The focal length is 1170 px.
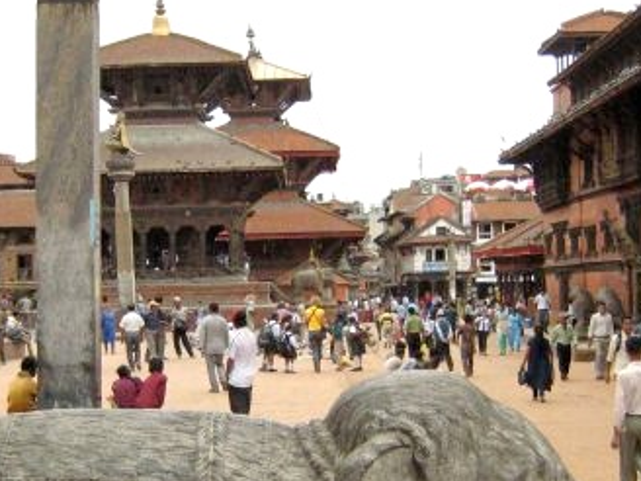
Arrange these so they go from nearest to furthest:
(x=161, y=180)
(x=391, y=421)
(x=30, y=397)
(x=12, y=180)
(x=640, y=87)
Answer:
(x=391, y=421), (x=30, y=397), (x=640, y=87), (x=161, y=180), (x=12, y=180)

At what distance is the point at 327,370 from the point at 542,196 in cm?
1962

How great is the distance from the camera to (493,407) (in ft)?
9.46

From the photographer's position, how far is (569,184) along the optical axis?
37.9 metres

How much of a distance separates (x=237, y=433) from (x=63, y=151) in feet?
23.0

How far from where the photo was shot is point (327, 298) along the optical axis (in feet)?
144

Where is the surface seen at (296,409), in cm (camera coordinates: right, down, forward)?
(-32, 222, 1521)

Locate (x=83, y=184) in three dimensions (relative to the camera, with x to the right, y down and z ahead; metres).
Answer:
(-1.98, -0.46, 9.64)

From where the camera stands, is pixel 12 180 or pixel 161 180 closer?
pixel 161 180

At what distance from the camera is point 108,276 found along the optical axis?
40.7m

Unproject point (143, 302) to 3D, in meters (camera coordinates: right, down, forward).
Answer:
(-5.93, 2.07, 38.74)

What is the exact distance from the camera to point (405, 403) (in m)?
2.73

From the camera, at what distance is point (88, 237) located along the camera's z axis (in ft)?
31.4

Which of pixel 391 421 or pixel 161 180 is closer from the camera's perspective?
pixel 391 421

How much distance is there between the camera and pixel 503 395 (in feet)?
60.6

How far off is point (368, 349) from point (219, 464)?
27.6 meters

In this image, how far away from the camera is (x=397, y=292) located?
2899 inches

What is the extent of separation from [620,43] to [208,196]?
49.8 ft

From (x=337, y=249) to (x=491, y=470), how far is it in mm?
46987

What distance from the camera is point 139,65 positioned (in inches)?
1743

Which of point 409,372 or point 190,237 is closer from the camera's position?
point 409,372

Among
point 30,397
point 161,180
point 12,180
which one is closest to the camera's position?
point 30,397

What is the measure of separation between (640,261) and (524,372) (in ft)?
38.0
